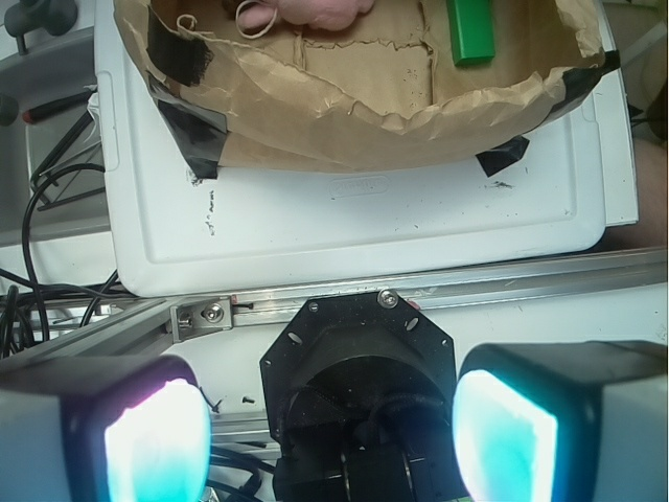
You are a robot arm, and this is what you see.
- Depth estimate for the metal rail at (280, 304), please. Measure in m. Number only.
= 0.287
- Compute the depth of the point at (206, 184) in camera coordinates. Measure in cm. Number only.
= 28.2
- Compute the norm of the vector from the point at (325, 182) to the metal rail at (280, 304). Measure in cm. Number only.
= 10.7
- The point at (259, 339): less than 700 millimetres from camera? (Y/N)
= Y
